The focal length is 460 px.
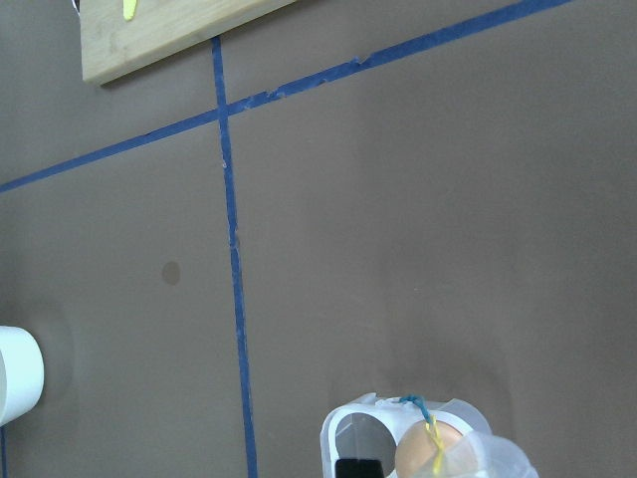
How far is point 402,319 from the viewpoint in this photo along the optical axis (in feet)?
1.02

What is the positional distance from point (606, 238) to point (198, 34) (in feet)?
1.12

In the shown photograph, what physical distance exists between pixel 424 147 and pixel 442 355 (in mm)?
135

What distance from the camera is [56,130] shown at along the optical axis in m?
0.52

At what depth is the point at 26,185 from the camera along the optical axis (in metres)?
0.55

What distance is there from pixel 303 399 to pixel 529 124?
247 millimetres

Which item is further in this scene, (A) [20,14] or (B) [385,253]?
(A) [20,14]

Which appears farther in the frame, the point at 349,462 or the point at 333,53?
the point at 333,53

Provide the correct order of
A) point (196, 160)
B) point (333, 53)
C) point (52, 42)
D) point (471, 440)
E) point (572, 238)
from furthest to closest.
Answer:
point (52, 42) > point (196, 160) > point (333, 53) > point (572, 238) > point (471, 440)

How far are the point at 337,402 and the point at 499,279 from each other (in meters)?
0.15

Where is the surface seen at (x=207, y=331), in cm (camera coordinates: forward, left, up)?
(40.0, 9.7, -8.1)

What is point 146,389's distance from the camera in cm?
43.8

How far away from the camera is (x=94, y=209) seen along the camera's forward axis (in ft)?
1.58

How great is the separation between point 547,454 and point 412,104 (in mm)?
230

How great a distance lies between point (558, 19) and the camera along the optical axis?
26.4 centimetres

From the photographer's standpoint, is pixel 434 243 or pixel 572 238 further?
pixel 434 243

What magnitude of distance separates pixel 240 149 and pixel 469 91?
0.19 meters

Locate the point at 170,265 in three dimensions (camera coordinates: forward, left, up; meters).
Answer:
(0.423, 0.137, -0.026)

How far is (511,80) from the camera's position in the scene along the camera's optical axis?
277 mm

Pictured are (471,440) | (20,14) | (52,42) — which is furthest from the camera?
(20,14)

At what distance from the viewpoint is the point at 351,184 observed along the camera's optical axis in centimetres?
33.0

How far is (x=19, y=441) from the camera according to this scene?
55.2 cm

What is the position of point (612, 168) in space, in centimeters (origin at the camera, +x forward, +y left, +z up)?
(25.1, -16.0, 3.8)
